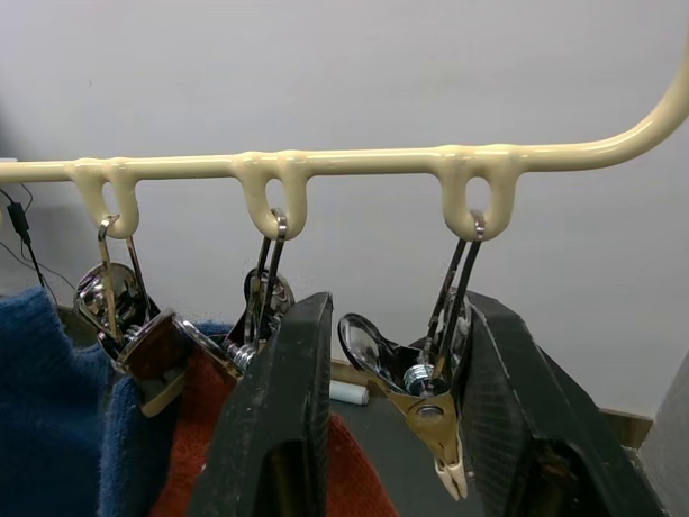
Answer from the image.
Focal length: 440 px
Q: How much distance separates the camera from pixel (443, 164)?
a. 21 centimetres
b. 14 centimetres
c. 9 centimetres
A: c
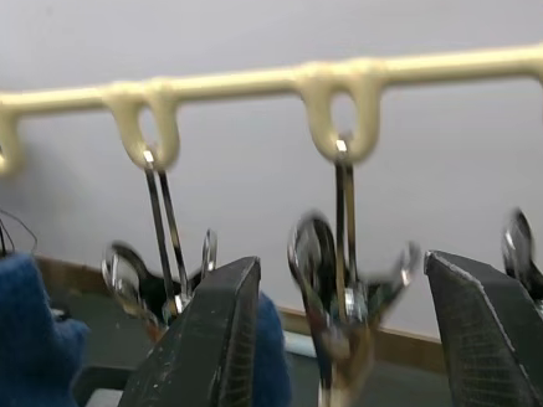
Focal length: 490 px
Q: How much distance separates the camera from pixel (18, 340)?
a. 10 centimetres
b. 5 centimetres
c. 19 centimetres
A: c
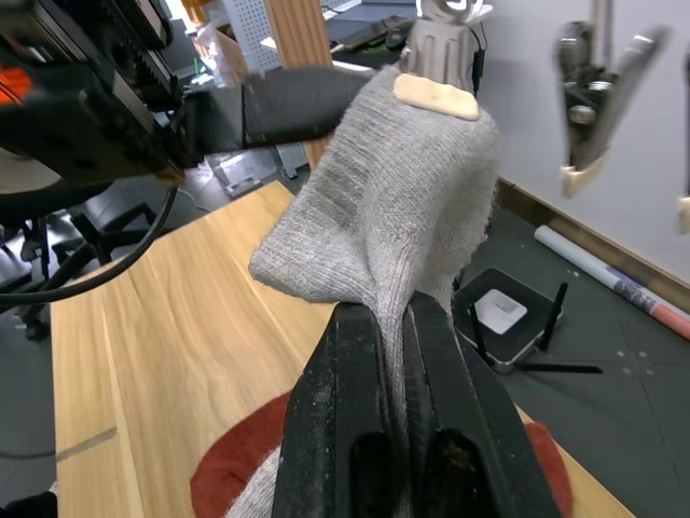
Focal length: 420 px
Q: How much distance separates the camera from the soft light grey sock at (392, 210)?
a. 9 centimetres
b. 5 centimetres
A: a
